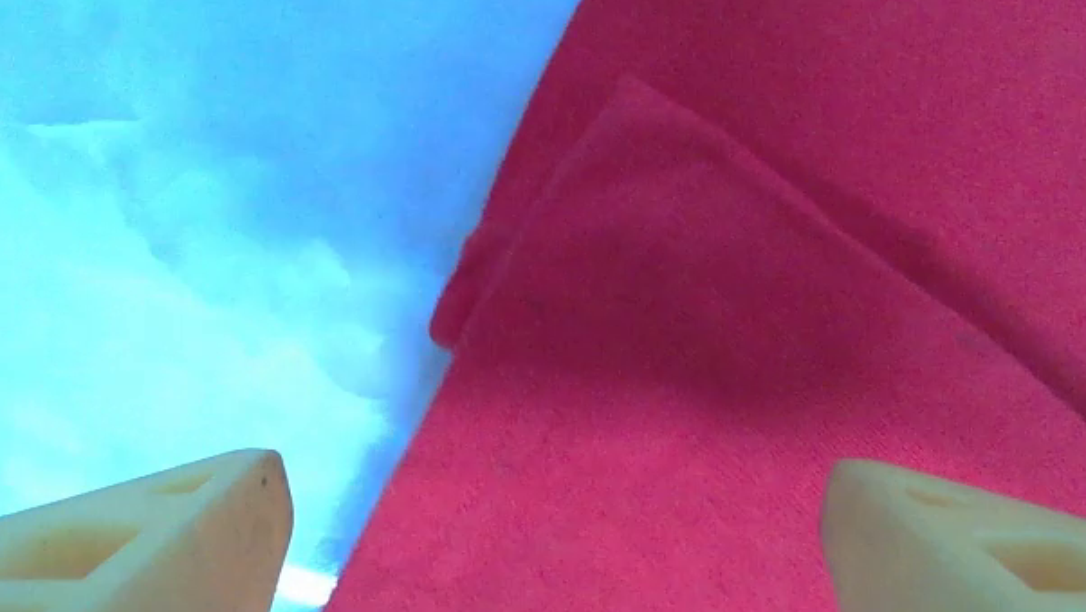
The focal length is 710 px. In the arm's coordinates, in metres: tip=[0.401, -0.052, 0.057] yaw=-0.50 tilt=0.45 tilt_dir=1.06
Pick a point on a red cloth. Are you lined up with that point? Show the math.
Red cloth: at (841, 239)
Going straight down, the gripper lands at: (555, 410)
Error right in the image ≈ 0.054 m
Error up in the image ≈ 0.033 m
Image right, in the arm's axes = (cos(yaw), sin(yaw)) = (cos(-0.50), sin(-0.50)) = (0.878, -0.479)
Image up, in the arm's axes = (-sin(yaw), cos(yaw)) = (0.479, 0.878)
Move = error right × image right + error up × image up = 0.054 × (0.878, -0.479) + 0.033 × (0.479, 0.878) = (0.063, 0.003) m
New position = tip + move = (0.401, -0.052) + (0.063, 0.003) = (0.464, -0.049) m
Length of the move = √(0.063² + 0.003²) = 0.063 m
Lined up (within 0.02 m)? 0.063 ≥ 0.02, so no
